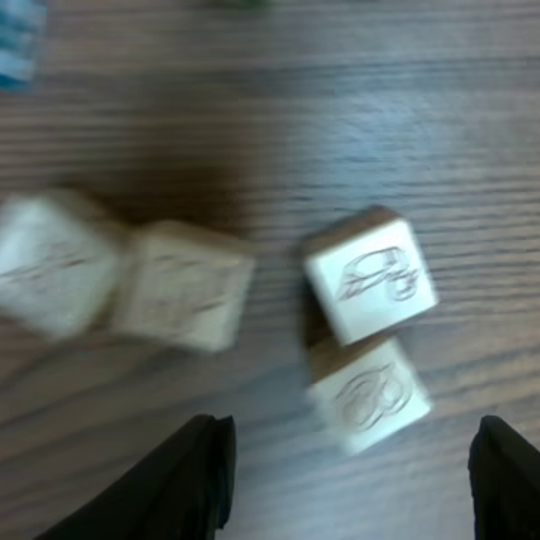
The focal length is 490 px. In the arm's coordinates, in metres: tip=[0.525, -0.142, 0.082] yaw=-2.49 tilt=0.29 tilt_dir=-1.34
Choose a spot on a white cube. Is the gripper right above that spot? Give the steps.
White cube: at (366, 392)
Going straight down, the gripper lands at: (305, 321)
Offset right in the image ≈ 0.017 m
Offset up in the image ≈ -0.014 m
Image right, in the arm's axes = (cos(yaw), sin(yaw)) = (cos(-2.49), sin(-2.49)) = (-0.795, -0.606)
Image up, in the arm's axes = (-sin(yaw), cos(yaw)) = (0.606, -0.795)
Move = offset right · image right + offset up · image up = 0.017 · (-0.795, -0.606) + (-0.014) · (0.606, -0.795) = (-0.022, 0.001) m
Goal = tip + move = (0.525, -0.142) + (-0.022, 0.001) = (0.503, -0.141) m
Length of the move = √((-0.022)² + 0.001²) = 0.022 m
Lined up (within 0.02 m)? 0.022 ≥ 0.02, so no
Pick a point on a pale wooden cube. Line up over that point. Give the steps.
Pale wooden cube: at (192, 264)
Going straight down, the gripper lands at: (305, 321)
Offset right in the image ≈ -0.034 m
Offset up in the image ≈ 0.027 m
Image right, in the arm's axes = (cos(yaw), sin(yaw)) = (cos(-2.49), sin(-2.49)) = (-0.795, -0.606)
Image up, in the arm's axes = (-sin(yaw), cos(yaw)) = (0.606, -0.795)
Move = offset right · image right + offset up · image up = -0.034 · (-0.795, -0.606) + 0.027 · (0.606, -0.795) = (0.043, -0.001) m
Goal = tip + move = (0.525, -0.142) + (0.043, -0.001) = (0.568, -0.143) m
Length of the move = √(0.043² + (-0.001)²) = 0.043 m
Already lined up (within 0.02 m)? 0.043 ≥ 0.02, so no
